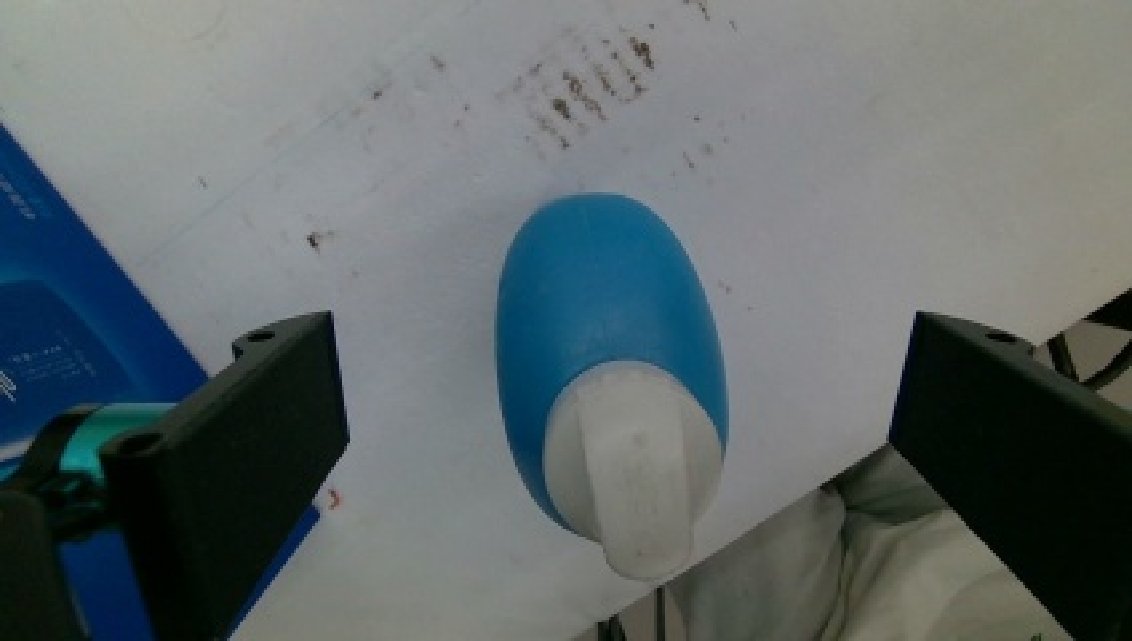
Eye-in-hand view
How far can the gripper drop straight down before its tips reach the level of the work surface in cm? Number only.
17.6
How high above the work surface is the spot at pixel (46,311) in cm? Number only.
5.5
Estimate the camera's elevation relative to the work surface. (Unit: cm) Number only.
28.5
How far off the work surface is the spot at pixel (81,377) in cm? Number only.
6.4
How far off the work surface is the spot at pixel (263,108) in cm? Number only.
0.0
